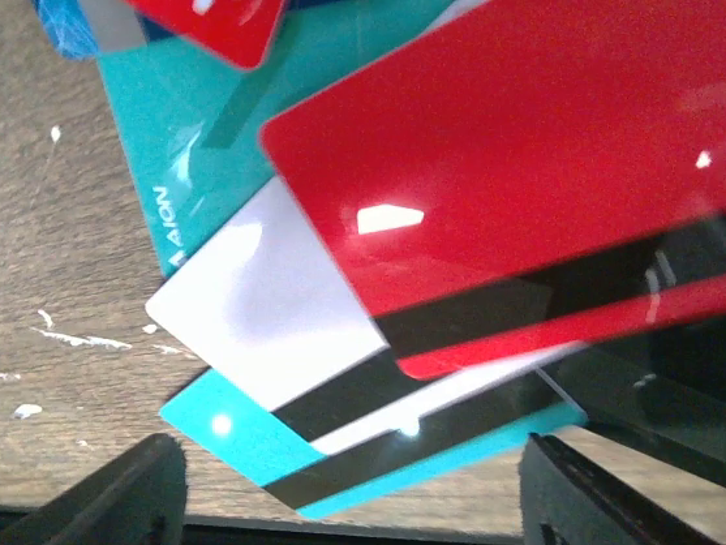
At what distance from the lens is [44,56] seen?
0.080 m

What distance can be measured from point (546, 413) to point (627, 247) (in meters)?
0.039

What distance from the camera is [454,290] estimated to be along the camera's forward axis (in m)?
0.086

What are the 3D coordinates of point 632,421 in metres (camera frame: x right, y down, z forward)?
(0.050, 0.028, 0.095)

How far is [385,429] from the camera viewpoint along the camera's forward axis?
0.113m

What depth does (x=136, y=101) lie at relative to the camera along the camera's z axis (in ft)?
0.263

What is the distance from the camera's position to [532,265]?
80mm

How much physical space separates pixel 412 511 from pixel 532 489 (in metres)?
0.065

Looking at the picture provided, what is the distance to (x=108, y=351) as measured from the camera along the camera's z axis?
0.121m

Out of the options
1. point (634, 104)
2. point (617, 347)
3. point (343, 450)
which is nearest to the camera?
point (634, 104)

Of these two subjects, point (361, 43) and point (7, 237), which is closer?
point (361, 43)

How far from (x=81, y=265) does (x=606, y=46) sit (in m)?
0.102

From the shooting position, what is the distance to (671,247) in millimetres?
74

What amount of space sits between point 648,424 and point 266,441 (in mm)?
85

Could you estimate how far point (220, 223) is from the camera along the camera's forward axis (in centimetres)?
9.1

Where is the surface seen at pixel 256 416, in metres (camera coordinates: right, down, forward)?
(-0.026, 0.035, 0.122)

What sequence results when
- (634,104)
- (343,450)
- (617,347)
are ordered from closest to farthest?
(634,104)
(617,347)
(343,450)

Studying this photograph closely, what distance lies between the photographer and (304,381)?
110mm

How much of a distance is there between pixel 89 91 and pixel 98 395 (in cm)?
8.6

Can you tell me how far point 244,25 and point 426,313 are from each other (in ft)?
0.176

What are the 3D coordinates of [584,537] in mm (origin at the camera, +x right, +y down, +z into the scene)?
(26, 32, 61)

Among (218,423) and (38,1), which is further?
(218,423)

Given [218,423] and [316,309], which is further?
[218,423]
